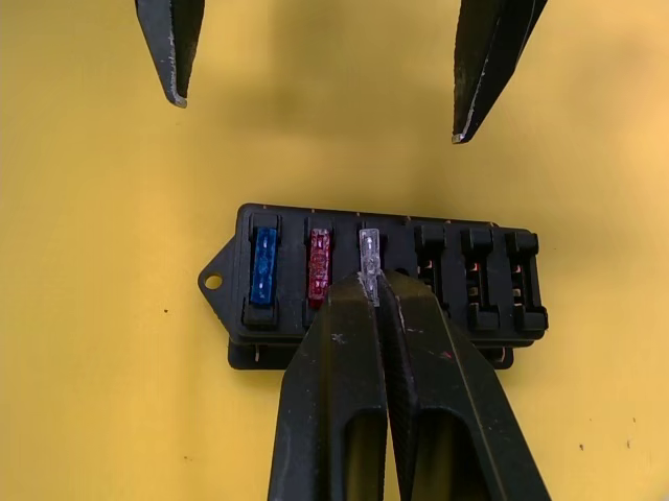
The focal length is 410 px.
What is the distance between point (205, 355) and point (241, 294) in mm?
27

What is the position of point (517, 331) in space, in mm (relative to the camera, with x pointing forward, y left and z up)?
(121, -54, -24)

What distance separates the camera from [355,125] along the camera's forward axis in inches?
5.99

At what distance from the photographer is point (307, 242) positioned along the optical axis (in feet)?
0.379

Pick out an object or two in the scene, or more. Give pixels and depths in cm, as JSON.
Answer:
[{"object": "fuse box", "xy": [347, 251], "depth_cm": 11.5}, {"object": "grey fuse", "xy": [370, 251], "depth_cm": 10.8}]

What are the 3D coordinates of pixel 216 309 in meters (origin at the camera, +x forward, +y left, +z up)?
(0.117, 0.033, -0.017)

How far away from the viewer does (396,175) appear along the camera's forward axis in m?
0.150

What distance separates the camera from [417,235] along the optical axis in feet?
0.391

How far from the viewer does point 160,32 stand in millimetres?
91

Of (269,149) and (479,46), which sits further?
(269,149)

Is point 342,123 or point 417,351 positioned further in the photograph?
point 342,123

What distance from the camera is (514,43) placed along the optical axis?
0.096m

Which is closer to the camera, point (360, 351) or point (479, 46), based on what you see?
point (360, 351)

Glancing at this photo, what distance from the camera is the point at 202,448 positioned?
0.114 m

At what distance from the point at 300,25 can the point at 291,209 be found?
85mm

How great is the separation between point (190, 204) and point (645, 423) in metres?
0.172

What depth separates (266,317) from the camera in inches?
4.13

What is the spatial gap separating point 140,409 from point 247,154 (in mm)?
84
